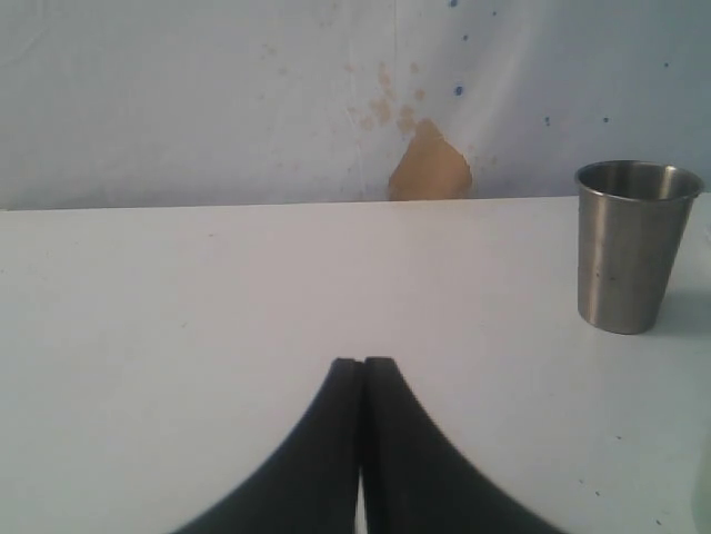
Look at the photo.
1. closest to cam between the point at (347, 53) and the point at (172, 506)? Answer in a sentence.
The point at (172, 506) is closer.
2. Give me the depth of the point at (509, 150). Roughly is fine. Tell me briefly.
About 76 cm from the camera.
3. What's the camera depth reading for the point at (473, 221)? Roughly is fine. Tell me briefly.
Looks like 68 cm.
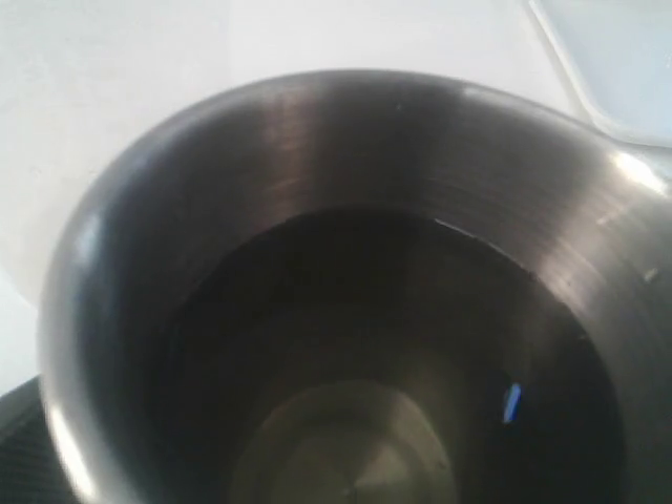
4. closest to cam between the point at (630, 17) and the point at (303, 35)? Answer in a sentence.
The point at (303, 35) is closer.
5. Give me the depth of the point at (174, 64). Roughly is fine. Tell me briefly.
About 32 cm from the camera.
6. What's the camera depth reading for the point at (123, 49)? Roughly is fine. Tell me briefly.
Looks like 33 cm.
